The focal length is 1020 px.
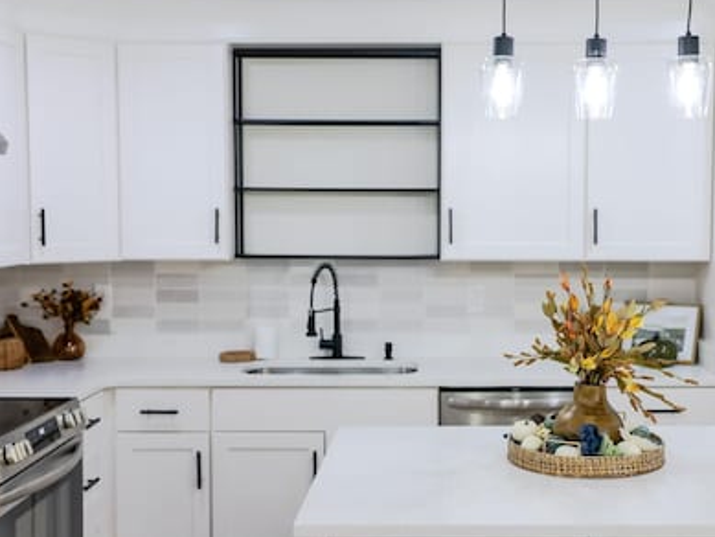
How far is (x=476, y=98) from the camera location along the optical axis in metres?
4.25

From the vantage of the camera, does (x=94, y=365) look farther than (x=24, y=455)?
Yes

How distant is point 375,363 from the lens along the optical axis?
4.53 metres

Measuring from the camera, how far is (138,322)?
4.70m

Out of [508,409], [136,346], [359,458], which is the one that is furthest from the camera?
[136,346]

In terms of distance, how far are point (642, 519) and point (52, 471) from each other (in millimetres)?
1911

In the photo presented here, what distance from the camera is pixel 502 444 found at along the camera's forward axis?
286cm

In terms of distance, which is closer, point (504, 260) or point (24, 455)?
point (24, 455)

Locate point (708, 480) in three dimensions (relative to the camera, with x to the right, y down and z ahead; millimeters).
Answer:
(853, 517, 2437)

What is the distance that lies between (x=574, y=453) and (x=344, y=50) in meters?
2.48

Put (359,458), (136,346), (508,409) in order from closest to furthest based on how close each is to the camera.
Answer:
(359,458) → (508,409) → (136,346)

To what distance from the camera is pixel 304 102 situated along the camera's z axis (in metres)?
4.55

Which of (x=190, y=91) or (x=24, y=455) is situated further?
(x=190, y=91)

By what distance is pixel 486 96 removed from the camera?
8.31 feet

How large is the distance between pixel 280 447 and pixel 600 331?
187 centimetres

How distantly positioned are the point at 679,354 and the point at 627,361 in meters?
1.85

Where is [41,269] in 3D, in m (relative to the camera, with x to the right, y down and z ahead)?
(-1.41, 0.00, 4.69)

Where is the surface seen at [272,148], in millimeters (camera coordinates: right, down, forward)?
(-372, -532, 4576)

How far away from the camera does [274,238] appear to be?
460 centimetres

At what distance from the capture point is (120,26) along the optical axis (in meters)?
4.29

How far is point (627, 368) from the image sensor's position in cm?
255

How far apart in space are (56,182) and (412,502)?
2.47 metres

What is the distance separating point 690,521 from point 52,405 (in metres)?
2.14
